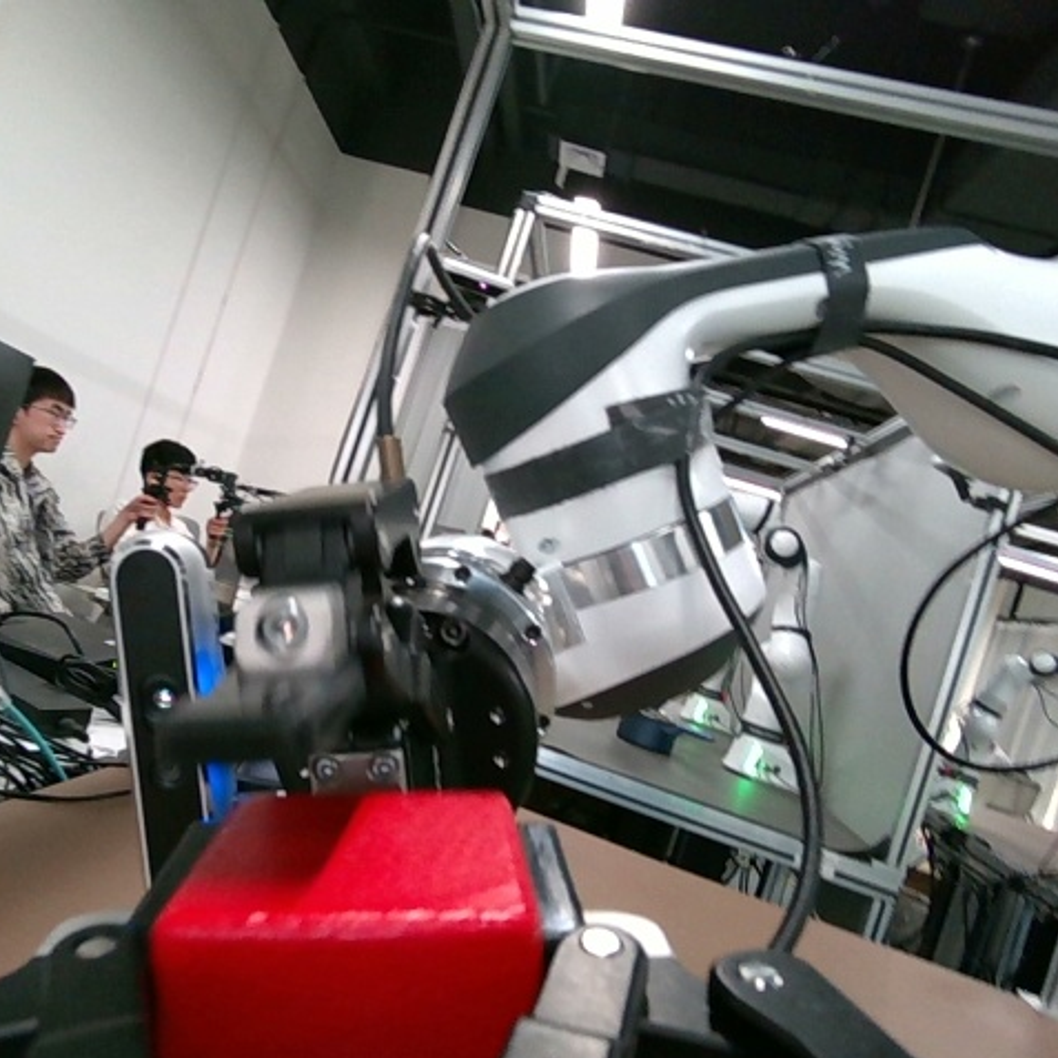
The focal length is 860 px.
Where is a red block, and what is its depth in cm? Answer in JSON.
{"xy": [342, 930], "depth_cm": 10.2}
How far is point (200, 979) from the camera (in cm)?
10.1
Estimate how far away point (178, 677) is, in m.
0.236
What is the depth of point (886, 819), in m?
1.883
